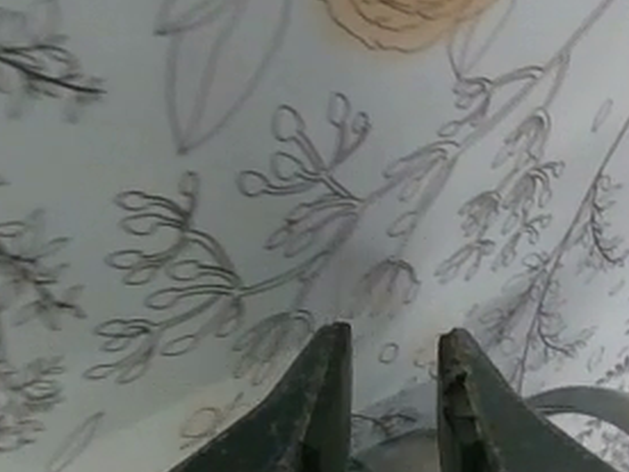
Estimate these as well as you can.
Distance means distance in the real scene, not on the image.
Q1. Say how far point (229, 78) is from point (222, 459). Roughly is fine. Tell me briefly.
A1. Going straight from point (229, 78) to point (222, 459) covers 46 millimetres.

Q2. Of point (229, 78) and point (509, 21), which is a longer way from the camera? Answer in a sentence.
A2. Comparing point (229, 78) with point (509, 21), the object at greater depth is point (509, 21).

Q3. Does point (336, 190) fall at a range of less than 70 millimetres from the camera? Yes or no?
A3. no

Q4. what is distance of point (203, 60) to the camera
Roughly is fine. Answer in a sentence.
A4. From where the picture was taken, point (203, 60) is about 107 millimetres away.

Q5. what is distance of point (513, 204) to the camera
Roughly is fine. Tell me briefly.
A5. The depth of point (513, 204) is 168 millimetres.

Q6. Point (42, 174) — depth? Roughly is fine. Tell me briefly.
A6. Along the camera's viewing axis, point (42, 174) is 104 millimetres out.

